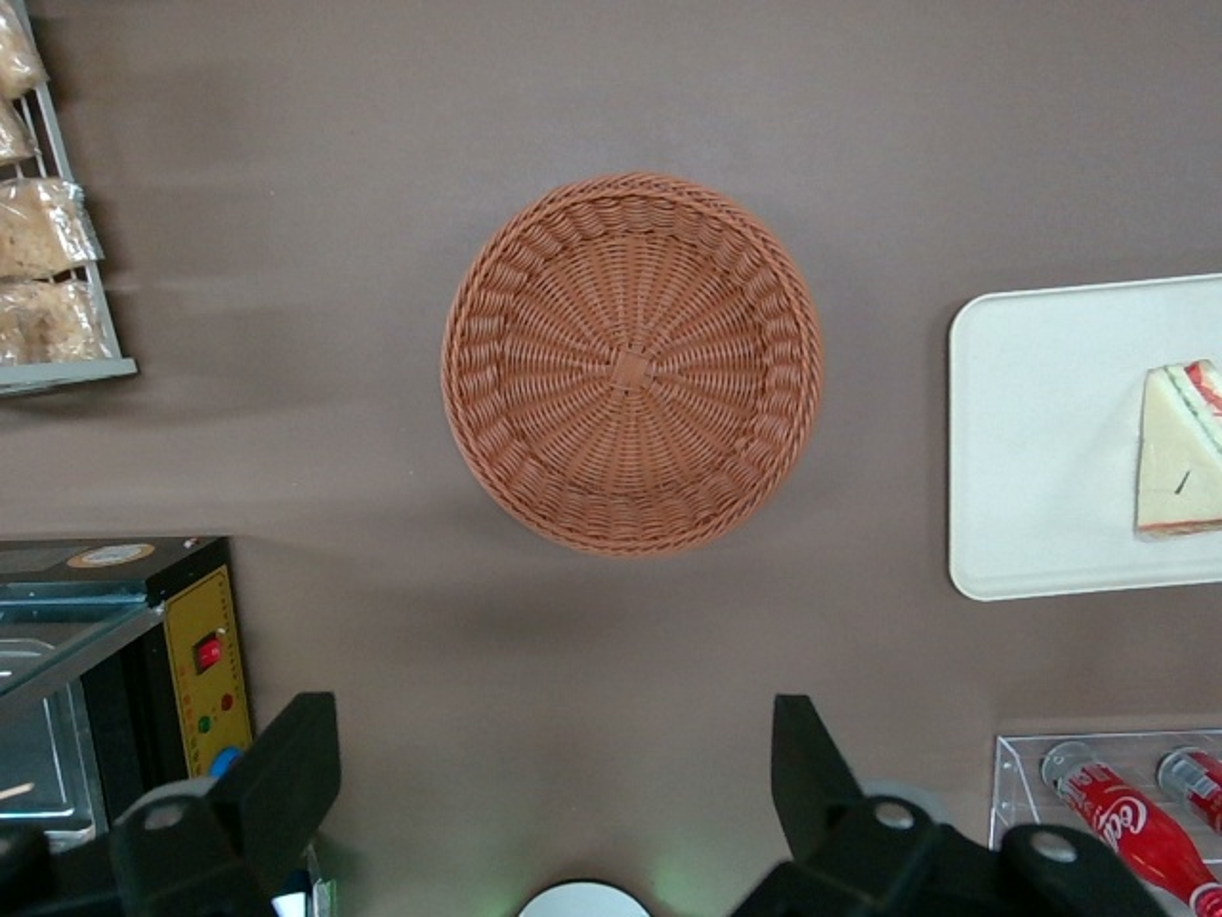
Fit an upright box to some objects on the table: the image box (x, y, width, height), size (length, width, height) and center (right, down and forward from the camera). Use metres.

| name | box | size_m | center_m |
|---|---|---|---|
| round wicker basket | [441, 174, 382, 382] | [0.283, 0.283, 0.057] | [0.015, -0.071, 0.599] |

